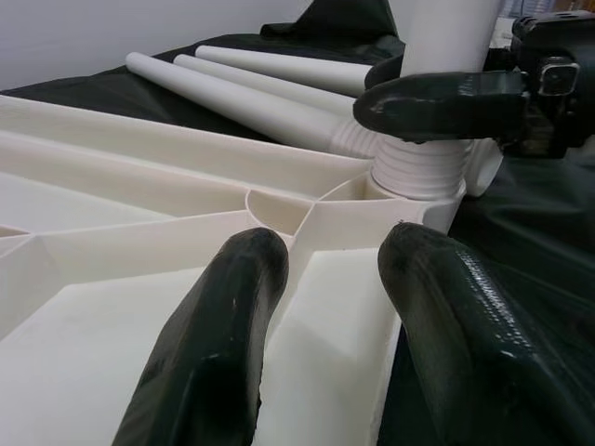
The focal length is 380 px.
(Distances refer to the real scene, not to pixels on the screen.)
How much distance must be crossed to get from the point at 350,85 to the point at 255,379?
332mm

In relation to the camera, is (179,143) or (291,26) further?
(291,26)

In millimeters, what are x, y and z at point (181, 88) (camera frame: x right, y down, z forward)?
(-116, -133, 367)

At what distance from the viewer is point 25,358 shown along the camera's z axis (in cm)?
13.9

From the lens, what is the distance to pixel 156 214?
0.219 m

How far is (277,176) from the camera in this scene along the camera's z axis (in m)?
0.216

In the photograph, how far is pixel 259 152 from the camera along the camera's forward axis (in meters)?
0.217

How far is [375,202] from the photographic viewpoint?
0.189m

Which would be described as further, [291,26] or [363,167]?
[291,26]

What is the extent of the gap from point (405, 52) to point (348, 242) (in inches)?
3.68

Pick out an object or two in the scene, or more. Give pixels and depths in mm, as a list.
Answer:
- corner socket (431, 216): 186 mm

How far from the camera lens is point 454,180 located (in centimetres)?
18.2

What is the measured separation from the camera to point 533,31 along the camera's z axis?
6.17 inches

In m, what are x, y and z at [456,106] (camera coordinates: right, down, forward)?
(0.062, -0.046, 0.148)

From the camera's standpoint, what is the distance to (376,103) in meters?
0.163

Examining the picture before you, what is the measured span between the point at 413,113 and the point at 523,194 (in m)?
0.127

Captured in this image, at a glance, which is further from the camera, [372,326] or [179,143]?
[179,143]

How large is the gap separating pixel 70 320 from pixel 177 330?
0.121 m
